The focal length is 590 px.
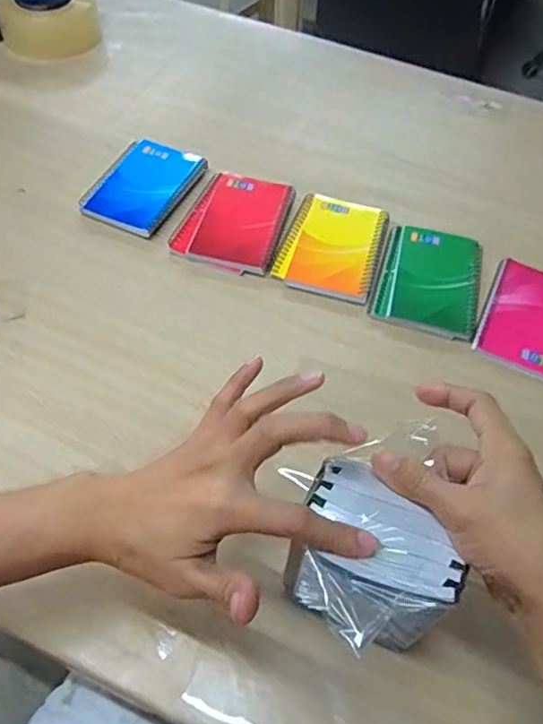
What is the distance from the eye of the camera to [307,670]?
385mm

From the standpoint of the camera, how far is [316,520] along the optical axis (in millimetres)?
301

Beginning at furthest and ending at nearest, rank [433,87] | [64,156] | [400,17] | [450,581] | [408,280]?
1. [400,17]
2. [433,87]
3. [64,156]
4. [408,280]
5. [450,581]

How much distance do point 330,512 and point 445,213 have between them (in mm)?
465

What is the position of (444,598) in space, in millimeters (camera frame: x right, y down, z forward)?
(87, 119, 296)

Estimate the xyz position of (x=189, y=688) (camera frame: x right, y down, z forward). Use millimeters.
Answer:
(-53, 213, 383)

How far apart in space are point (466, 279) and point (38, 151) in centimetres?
51.3

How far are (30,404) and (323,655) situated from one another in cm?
31.1

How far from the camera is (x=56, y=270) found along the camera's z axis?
23.39 inches

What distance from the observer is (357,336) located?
1.845 feet

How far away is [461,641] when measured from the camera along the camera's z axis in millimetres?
398

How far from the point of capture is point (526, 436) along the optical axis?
0.503 meters

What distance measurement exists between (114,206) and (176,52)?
1.178 feet

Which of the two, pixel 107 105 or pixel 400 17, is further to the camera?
pixel 400 17

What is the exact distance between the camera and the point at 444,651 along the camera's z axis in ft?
1.300

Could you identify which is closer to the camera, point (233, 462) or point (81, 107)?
point (233, 462)

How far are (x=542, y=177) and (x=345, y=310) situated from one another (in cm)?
33.2

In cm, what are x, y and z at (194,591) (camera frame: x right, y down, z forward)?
(-3.9, 11.6, 29.6)

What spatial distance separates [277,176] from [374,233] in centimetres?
14.7

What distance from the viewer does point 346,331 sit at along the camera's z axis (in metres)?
0.566

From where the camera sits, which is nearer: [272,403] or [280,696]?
[272,403]

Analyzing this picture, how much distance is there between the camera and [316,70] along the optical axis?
845 millimetres

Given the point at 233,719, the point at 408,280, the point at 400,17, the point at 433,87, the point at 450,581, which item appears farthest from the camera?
the point at 400,17
